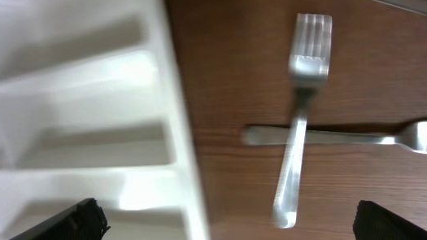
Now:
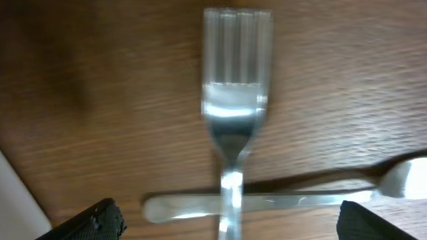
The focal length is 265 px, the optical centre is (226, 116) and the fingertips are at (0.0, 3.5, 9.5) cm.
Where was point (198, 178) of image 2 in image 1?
[280, 117]
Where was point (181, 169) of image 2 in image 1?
[272, 110]
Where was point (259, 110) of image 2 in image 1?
[322, 73]
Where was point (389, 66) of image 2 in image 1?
[407, 57]
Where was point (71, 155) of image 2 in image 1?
[213, 94]
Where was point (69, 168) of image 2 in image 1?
[210, 101]
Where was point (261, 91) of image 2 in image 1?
[323, 63]
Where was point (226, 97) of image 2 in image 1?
[304, 63]
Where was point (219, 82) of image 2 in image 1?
[299, 55]
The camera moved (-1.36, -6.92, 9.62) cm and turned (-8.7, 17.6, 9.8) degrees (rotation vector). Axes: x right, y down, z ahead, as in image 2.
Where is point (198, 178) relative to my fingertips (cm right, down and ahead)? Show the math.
Same point in image 1: (280, 117)
Lens distortion: small
With the camera's turn undone = (280, 117) rotated by (8.7, -17.6, -9.8) degrees = (194, 74)
Parallax in y = 74 − 178 = -104 px
Pixels from centre = 74 − 116 = -42 px
Depth = (focal length × move down − pixels from centre × move ahead) / parallax = (265 × (-6.92) − (-42) × 9.62) / (-104) = (-1833.8 − (-404.04)) / (-104) = -1429.76 / (-104) = 13.7 cm
Right of the camera = (x − centre x) × depth / focal length = (198 − 226) × 13.7 / 265 = -1.4 cm
Down from the camera = (y − centre y) × depth / focal length = (178 − 116) × 13.7 / 265 = 3.2 cm
Offset = (right, down, depth) − fingertips = (-1.4, 3.2, 13.7) − (0.0, 3.5, 9.5) = (-1.4, -0.3, 4.2) cm
Between the fingers? no
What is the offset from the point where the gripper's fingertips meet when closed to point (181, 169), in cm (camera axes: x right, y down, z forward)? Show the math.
Same point in image 1: (272, 110)
Lens distortion: small
With the camera's turn undone = (272, 110) rotated by (8.7, -17.6, -9.8) degrees = (185, 68)
Parallax in y = 68 − 169 = -101 px
Pixels from centre = 68 − 116 = -48 px
Depth = (focal length × move down − pixels from centre × move ahead) / parallax = (265 × (-6.92) − (-48) × 9.62) / (-101) = (-1833.8 − (-461.76)) / (-101) = -1372.04 / (-101) = 13.6 cm
Right of the camera = (x − centre x) × depth / focal length = (181 − 226) × 13.6 / 265 = -2.3 cm
Down from the camera = (y − centre y) × depth / focal length = (169 − 116) × 13.6 / 265 = 2.7 cm
Offset = (right, down, depth) − fingertips = (-2.3, 2.7, 13.6) − (0.0, 3.5, 9.5) = (-2.3, -0.8, 4.1) cm
Between the fingers? no
